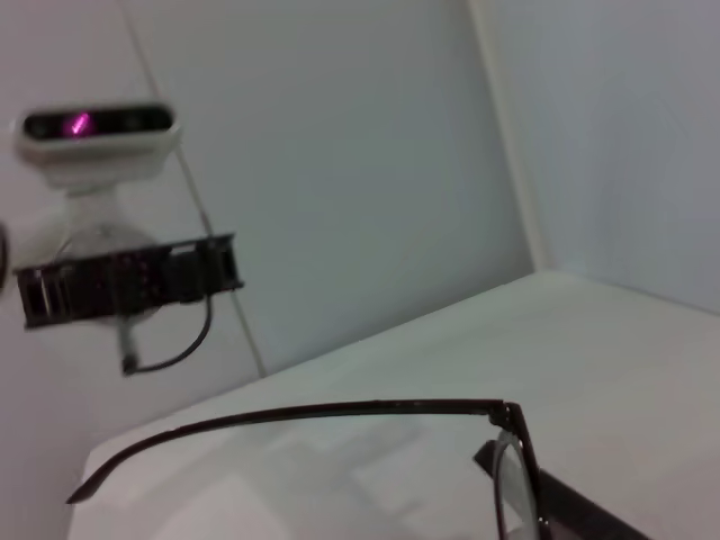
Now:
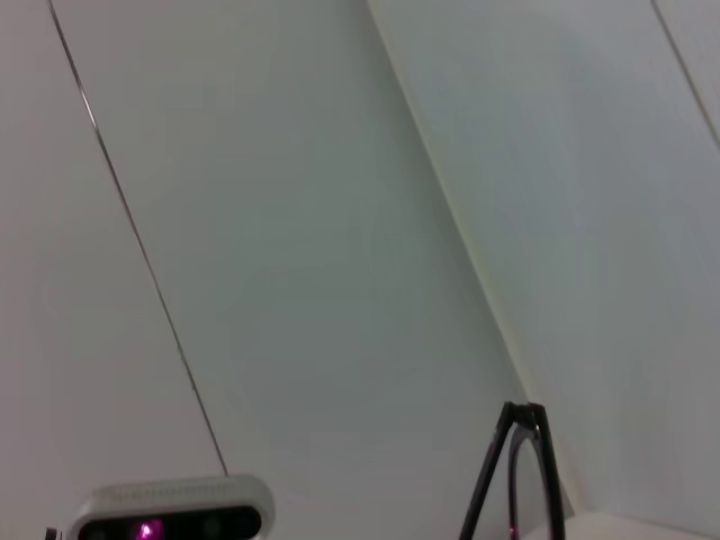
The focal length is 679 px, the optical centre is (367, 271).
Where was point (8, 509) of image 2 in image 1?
out of view
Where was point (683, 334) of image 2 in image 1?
[668, 94]
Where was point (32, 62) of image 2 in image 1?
out of view
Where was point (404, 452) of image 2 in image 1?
[370, 199]
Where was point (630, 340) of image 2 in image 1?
[613, 99]
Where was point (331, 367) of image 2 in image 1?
[301, 107]
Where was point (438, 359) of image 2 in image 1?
[413, 108]
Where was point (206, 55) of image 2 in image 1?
out of view
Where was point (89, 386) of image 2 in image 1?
[43, 102]
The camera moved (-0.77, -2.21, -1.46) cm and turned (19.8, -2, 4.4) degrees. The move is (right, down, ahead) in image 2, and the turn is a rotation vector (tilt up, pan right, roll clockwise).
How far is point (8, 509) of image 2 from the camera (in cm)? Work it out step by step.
In image 1: out of view, so can't triangulate
Depth by eye ~ 68.0 cm
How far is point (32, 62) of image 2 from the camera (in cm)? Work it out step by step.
In image 1: out of view, so can't triangulate
Depth by eye ~ 74.1 cm
